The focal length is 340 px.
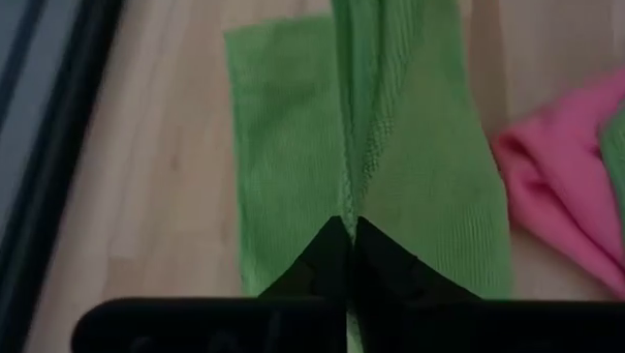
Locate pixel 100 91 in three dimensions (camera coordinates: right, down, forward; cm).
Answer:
(-14.0, -5.6, 22.4)

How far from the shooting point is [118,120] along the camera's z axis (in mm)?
219

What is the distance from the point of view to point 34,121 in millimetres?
209

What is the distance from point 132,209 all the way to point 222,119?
78 mm

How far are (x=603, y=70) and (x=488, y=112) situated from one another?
0.077 metres

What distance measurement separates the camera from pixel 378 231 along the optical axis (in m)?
0.092

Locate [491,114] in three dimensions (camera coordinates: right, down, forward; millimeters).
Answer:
(110, -38, 202)

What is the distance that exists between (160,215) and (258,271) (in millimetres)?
70

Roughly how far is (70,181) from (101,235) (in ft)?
0.135

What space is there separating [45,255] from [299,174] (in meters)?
0.160

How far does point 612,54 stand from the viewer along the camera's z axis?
0.202 metres

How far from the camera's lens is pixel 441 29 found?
20.4 cm

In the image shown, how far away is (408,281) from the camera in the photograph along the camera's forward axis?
0.064 metres

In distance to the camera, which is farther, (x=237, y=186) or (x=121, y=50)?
(x=121, y=50)

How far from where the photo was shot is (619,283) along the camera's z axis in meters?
0.167

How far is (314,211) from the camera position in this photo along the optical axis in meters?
0.196

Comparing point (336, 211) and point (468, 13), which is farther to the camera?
point (468, 13)

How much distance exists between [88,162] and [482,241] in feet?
0.796

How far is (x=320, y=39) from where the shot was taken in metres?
0.214

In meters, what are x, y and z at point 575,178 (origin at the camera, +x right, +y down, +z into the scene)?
(0.134, 0.001, 0.165)
